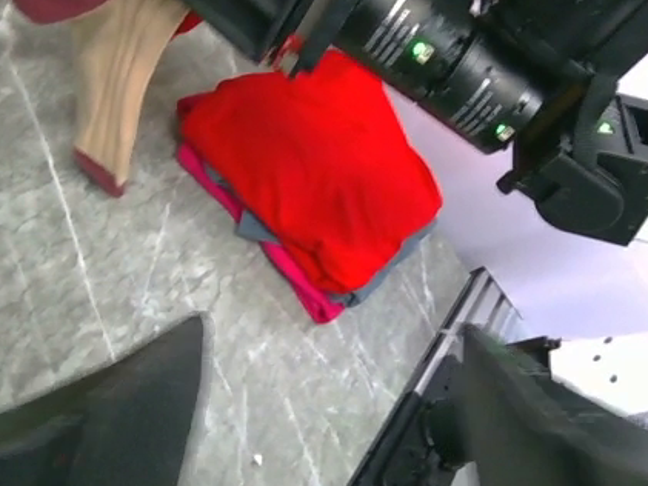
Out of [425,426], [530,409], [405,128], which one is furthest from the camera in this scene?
[405,128]

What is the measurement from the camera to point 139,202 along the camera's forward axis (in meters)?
0.467

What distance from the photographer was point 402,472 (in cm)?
51.4

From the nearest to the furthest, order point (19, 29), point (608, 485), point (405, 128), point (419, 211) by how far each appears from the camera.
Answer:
point (608, 485)
point (19, 29)
point (419, 211)
point (405, 128)

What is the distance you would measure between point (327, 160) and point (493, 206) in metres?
0.287

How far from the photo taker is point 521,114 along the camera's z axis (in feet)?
0.964

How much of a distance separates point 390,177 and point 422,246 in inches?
4.87

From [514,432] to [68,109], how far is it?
44.9cm

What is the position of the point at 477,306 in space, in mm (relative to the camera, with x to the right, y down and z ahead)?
(194, 80, 747)

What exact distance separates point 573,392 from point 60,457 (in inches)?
3.02

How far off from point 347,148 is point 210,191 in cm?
15.6

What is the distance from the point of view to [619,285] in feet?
2.398

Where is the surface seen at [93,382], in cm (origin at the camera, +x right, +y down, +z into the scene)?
(-3.9, 2.3, 10.2)

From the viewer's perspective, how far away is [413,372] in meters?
0.605

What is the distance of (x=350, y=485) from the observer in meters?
0.491

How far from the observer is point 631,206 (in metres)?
0.306

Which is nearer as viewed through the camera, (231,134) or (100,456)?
(100,456)

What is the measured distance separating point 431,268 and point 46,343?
45.6 cm

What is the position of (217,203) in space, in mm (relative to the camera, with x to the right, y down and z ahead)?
(-90, -33, 523)

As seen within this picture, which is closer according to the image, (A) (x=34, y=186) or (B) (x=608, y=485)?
(B) (x=608, y=485)

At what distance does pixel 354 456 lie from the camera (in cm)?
50.0

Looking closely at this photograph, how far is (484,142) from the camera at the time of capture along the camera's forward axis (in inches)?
12.17

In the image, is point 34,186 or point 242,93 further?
point 242,93
